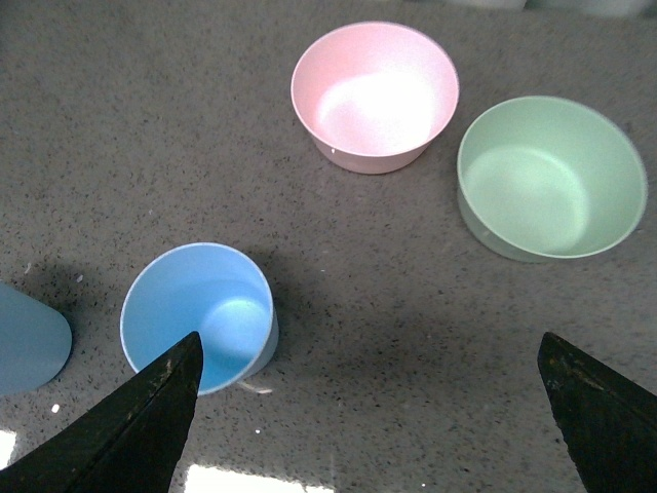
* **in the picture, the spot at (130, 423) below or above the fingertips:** below
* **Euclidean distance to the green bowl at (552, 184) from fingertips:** 26.7 cm
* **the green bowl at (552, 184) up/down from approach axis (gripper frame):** 3.9 cm down
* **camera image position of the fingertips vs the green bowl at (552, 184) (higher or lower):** lower
